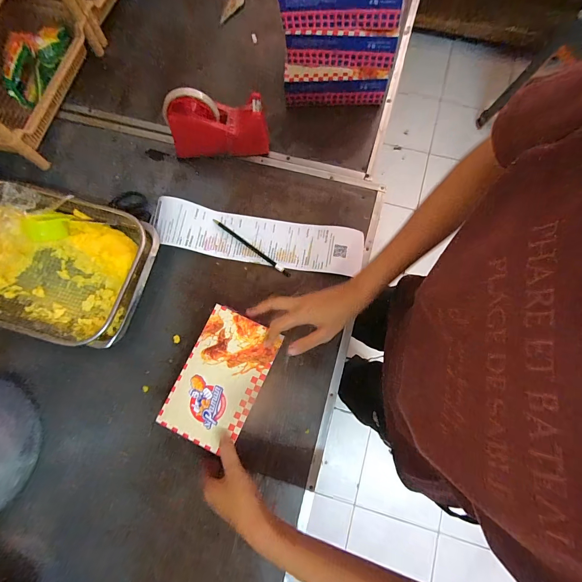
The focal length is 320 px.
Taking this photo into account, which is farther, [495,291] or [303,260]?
[303,260]

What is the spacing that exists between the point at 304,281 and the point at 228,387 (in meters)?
0.201

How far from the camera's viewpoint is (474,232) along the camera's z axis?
258mm

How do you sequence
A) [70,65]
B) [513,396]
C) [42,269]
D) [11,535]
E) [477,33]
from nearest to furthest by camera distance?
1. [513,396]
2. [11,535]
3. [42,269]
4. [70,65]
5. [477,33]

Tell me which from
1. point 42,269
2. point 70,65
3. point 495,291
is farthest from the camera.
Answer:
point 70,65

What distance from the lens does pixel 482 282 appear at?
23.8 centimetres

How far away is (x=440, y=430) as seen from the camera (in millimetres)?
252

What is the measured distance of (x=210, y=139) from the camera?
532mm

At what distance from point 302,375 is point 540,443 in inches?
13.30

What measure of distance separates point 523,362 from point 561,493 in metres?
0.067

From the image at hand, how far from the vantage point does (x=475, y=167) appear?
355mm

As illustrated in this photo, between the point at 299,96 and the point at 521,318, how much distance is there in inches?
20.85

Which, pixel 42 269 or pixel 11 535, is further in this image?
pixel 42 269

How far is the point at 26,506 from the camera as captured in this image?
0.464 m

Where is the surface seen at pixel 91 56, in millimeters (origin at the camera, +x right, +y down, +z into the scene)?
(-405, -475, 650)

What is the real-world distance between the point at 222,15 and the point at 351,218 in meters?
0.526

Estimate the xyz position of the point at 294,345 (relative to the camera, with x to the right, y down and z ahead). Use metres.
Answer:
(0.005, 0.071, 0.417)

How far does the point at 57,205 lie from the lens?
51.2 cm

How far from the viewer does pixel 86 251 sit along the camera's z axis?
0.490 m

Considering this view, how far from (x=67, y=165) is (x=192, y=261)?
0.317m

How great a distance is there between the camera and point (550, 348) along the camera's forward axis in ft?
0.603

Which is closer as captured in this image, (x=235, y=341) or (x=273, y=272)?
(x=235, y=341)

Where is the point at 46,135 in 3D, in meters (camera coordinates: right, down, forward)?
(-0.448, -0.286, 0.588)
